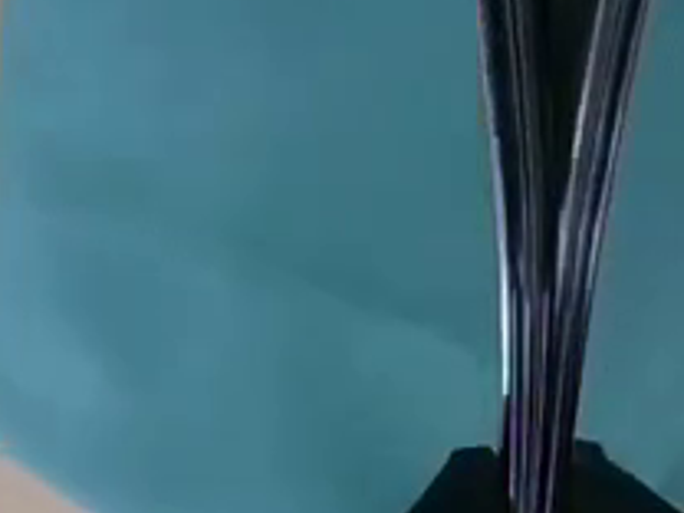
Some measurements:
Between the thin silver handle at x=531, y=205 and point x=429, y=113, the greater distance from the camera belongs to point x=429, y=113.
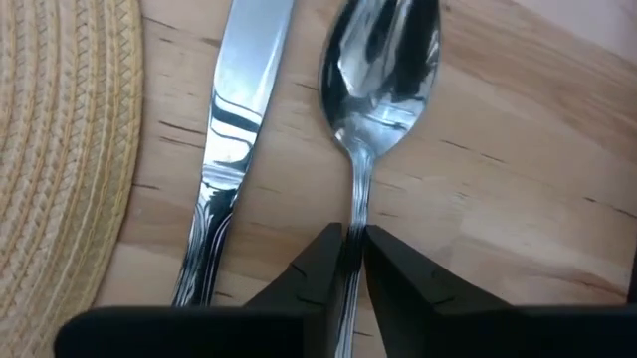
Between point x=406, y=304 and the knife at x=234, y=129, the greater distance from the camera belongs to the knife at x=234, y=129.
